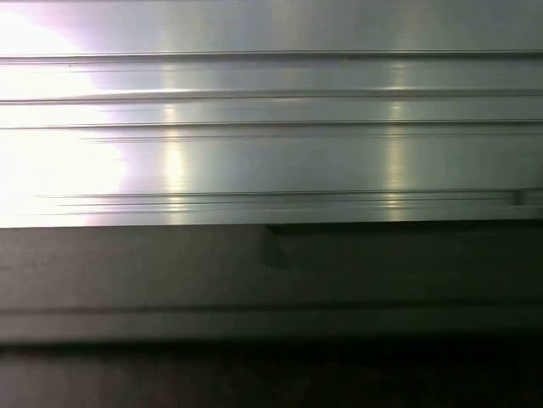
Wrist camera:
the surface at (x=542, y=89) depth (from camera): 7.7 inches
3D dist the surface at (x=542, y=89) to the surface at (x=38, y=48): 11.5 inches
the surface at (x=395, y=19) depth (from camera): 7.4 inches
